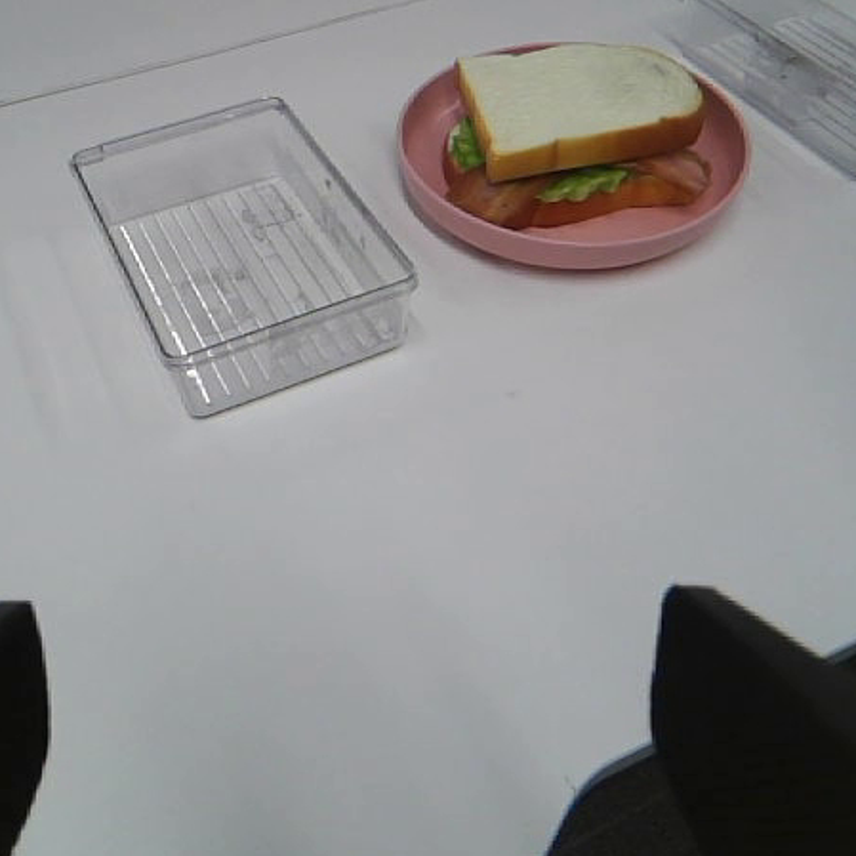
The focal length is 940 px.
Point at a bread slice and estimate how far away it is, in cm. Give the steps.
Location: (569, 105)
Endpoints: (474, 120), (696, 83)
Apparent span = √((696 − 474)² + (120 − 83)²) = 225 px
Real span ≈ 13.2 cm
Depth = focal length × real span ÷ apparent span = 940 × 13.2 ÷ 225 = 55.1 cm
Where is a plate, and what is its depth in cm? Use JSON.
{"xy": [633, 235], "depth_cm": 54.1}
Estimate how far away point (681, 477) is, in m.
0.433
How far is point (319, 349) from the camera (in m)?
0.476
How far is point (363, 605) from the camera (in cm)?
39.6
